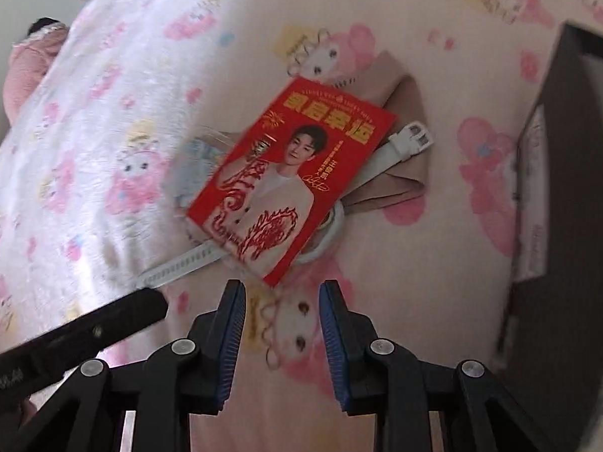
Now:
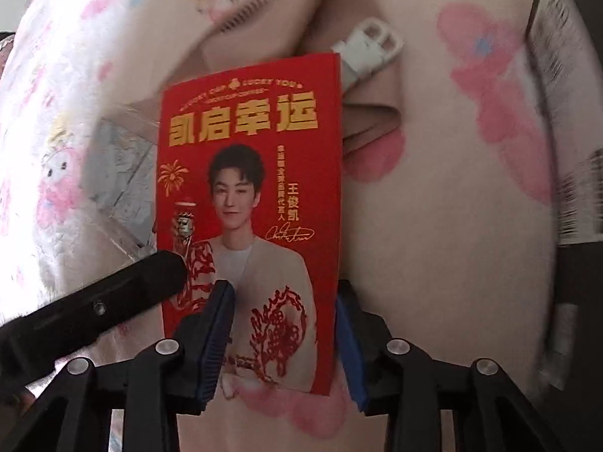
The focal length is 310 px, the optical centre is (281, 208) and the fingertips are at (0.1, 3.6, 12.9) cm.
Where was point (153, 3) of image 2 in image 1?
[243, 48]
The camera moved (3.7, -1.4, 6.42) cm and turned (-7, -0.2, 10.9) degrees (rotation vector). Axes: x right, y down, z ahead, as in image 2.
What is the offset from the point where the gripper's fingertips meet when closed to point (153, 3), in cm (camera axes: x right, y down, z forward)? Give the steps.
Same point in image 1: (243, 48)
Lens distortion: too large to triangulate
Depth ≈ 19.5 cm
Right of the camera ≈ -10.5 cm
Down from the camera ≈ -16.6 cm
Offset = (right, down, depth) − fingertips = (-10.5, -16.6, 19.5) − (0.1, 3.6, 12.9) = (-10.6, -20.2, 6.6) cm
Between the fingers? no
